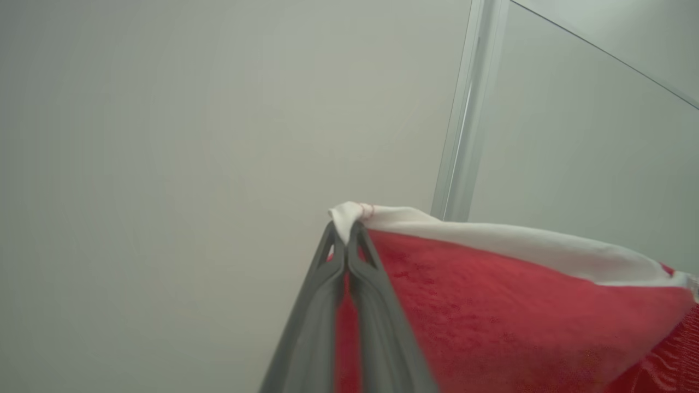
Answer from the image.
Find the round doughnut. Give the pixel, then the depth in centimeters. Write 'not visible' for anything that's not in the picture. not visible
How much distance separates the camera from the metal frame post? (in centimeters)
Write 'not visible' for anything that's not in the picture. ~46.5 cm
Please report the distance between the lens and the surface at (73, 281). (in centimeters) ~30.4 cm
